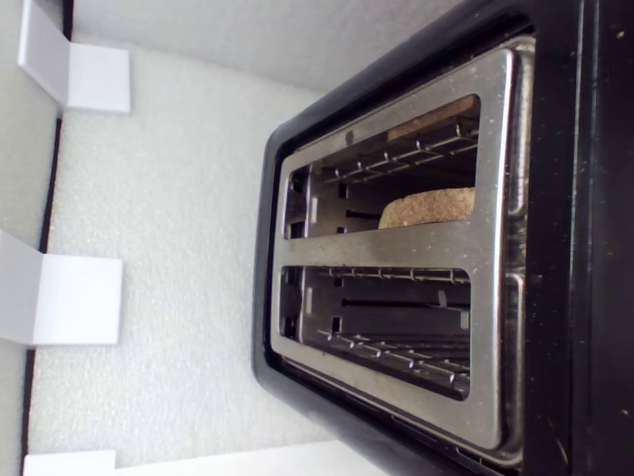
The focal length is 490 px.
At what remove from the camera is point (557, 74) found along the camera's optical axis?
5.82 inches

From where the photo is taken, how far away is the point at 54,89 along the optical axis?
37.7cm

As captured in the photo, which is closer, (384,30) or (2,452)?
(2,452)

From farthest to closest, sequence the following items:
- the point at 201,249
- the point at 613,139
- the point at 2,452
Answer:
1. the point at 201,249
2. the point at 2,452
3. the point at 613,139

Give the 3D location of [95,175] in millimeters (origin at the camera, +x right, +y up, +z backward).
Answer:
(-171, 48, -381)

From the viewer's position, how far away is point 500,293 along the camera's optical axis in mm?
157

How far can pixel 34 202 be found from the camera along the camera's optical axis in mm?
344

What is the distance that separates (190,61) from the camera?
1.479 feet

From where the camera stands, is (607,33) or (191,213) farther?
(191,213)

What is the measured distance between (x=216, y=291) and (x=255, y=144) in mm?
144

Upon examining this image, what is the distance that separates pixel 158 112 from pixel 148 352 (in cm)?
20.2

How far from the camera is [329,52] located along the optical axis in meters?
0.452

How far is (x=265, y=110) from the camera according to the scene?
18.33 inches

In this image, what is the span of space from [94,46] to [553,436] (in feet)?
1.436

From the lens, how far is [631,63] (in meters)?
0.126

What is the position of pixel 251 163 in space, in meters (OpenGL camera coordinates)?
(-0.059, 0.066, -0.439)

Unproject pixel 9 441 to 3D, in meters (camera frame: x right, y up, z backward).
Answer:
(-0.185, -0.122, -0.292)

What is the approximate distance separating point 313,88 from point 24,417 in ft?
1.211

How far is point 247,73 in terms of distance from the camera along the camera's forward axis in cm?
47.1

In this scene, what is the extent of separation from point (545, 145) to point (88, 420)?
0.313 meters

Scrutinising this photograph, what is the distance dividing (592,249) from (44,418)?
1.065 feet

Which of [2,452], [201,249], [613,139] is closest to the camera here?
[613,139]

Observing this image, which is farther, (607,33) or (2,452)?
(2,452)
